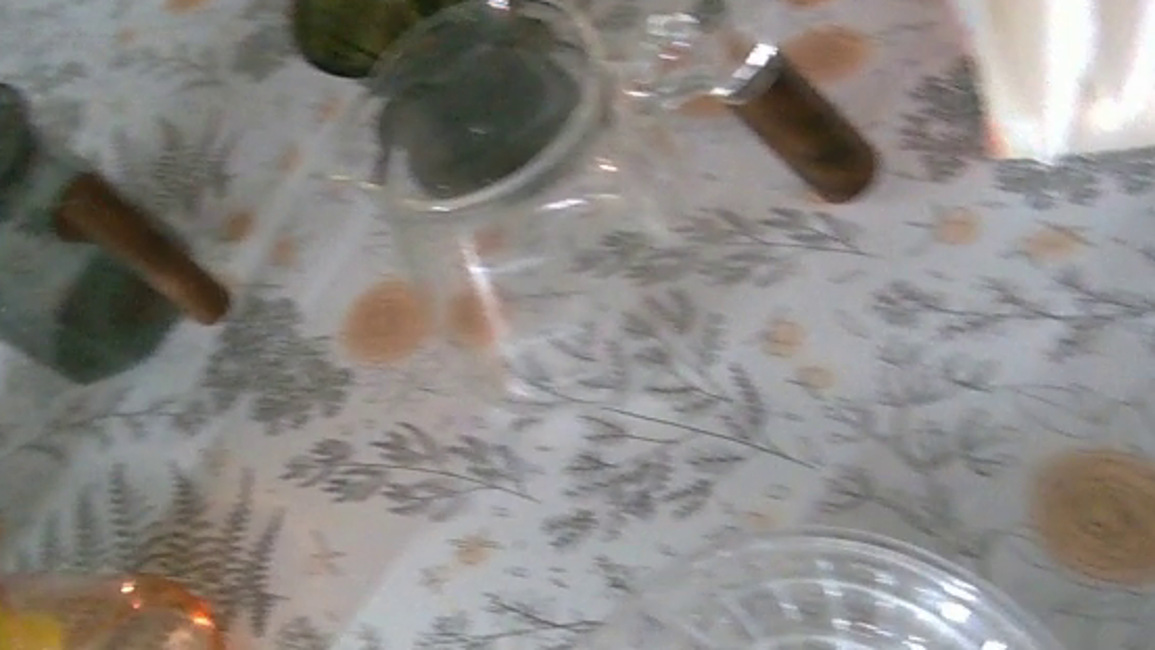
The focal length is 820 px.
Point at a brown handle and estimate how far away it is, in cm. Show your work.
Position in the image: (145, 249)
Edge pixels: (65, 194), (217, 318)
Span in the image = sqrt((217 - 65)^2 + (318 - 194)^2) = 196 px
Actual span: about 7.6 cm
Depth = focal length * actual span / span in the image = 820 * 7.6 / 196 = 31.8 cm
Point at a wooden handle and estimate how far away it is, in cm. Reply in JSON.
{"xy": [807, 124], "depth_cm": 23.6}
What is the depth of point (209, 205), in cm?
42.0
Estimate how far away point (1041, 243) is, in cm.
26.4
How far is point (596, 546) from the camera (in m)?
0.273
